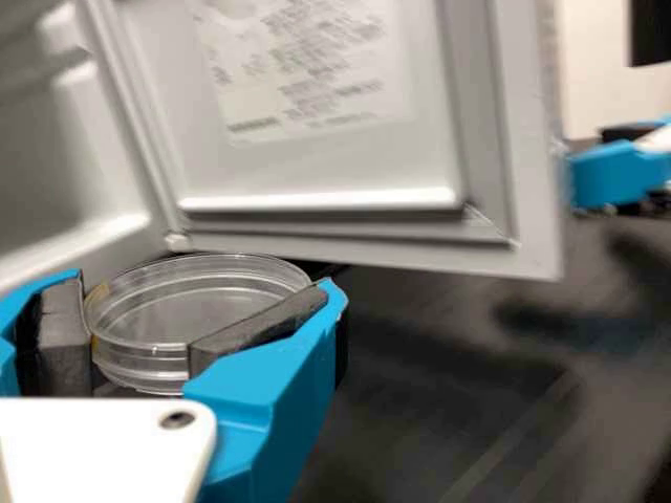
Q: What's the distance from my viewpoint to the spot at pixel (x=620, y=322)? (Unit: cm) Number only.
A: 23.9
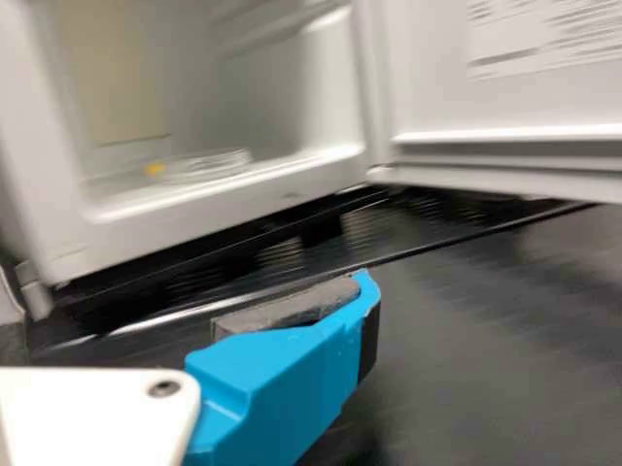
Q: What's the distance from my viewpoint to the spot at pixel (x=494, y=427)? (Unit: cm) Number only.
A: 16.0
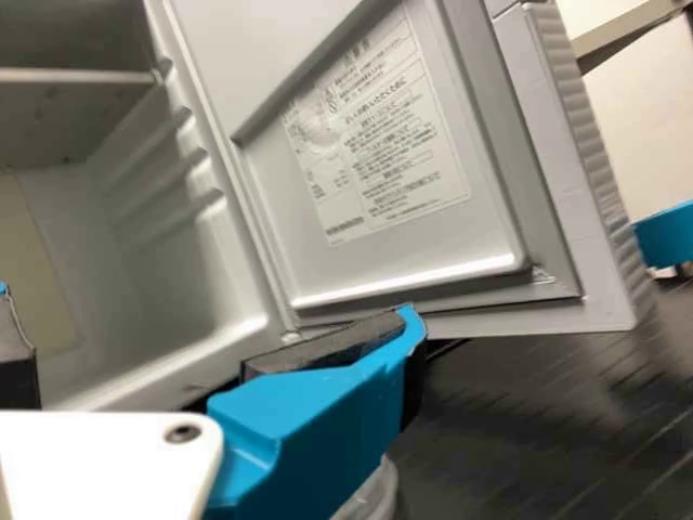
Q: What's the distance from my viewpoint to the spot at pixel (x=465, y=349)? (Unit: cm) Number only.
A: 39.3
